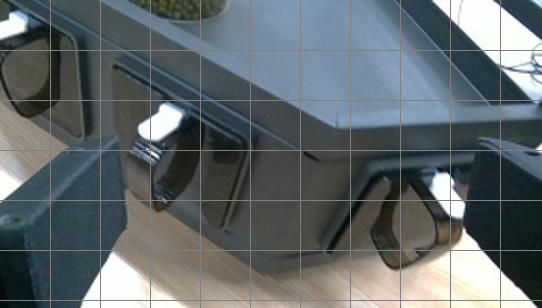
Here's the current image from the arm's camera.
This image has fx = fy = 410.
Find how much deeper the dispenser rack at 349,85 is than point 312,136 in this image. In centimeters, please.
4.9 cm.
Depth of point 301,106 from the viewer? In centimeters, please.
16.7 cm.
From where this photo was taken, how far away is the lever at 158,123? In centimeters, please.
18.8 cm.
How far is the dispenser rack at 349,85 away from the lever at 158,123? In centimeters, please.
10.3 cm.
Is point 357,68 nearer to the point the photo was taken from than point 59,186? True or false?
False.
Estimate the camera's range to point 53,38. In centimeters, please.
21.5 cm.
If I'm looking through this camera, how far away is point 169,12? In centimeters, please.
21.4 cm.
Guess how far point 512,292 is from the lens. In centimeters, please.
31.7 cm.
